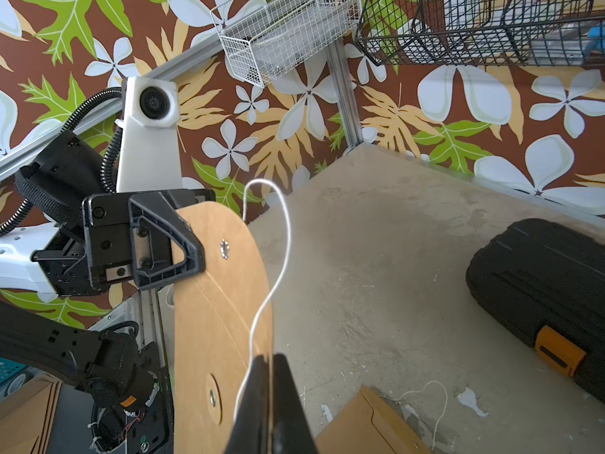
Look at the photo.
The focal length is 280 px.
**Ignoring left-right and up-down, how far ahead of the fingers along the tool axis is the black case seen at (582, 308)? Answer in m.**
About 0.172 m

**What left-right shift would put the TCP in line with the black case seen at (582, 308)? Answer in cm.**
35.0 cm right

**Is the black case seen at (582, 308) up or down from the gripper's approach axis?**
Down

